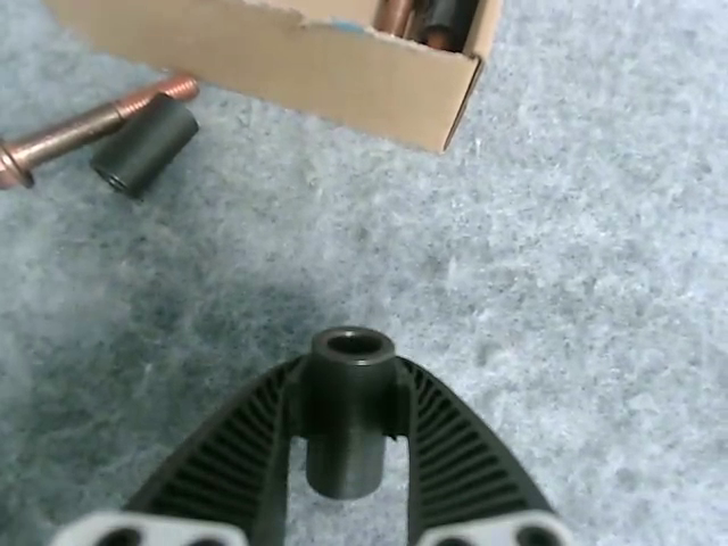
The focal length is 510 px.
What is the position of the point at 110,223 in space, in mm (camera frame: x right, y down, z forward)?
(-90, -17, 173)

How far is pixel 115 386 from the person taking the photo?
0.509 ft

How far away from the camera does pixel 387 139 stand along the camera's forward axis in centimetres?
19.5

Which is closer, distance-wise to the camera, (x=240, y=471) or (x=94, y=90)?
(x=240, y=471)

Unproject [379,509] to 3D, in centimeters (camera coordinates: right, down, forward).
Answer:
(0.0, 6.9, 15.0)

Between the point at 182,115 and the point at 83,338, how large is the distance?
0.080 meters

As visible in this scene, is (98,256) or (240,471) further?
(98,256)

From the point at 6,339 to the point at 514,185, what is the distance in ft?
0.583

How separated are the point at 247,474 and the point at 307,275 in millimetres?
94

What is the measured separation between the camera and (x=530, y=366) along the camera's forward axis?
0.556 feet

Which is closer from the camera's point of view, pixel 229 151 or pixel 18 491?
pixel 18 491

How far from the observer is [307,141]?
0.192 m

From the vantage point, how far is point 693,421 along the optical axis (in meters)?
0.168

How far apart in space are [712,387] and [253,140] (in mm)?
182

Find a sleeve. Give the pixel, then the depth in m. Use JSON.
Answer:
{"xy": [344, 415], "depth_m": 0.113}

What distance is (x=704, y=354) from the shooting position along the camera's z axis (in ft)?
0.582

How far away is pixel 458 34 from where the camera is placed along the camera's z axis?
0.648 ft

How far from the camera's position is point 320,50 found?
16.1cm
